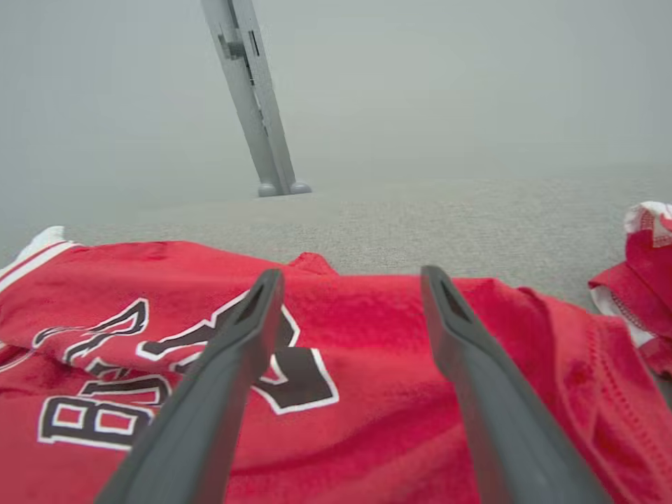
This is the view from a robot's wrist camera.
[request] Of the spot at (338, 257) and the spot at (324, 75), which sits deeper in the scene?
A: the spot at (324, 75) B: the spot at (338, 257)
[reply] A
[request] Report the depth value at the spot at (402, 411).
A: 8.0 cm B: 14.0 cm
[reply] B
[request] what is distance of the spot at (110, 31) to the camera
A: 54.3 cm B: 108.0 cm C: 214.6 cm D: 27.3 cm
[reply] A
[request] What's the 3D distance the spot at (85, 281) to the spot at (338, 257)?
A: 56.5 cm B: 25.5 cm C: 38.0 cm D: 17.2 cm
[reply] D
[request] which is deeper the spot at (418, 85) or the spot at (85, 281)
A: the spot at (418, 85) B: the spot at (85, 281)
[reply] A
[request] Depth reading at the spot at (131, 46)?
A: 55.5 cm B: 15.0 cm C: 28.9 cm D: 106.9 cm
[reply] A
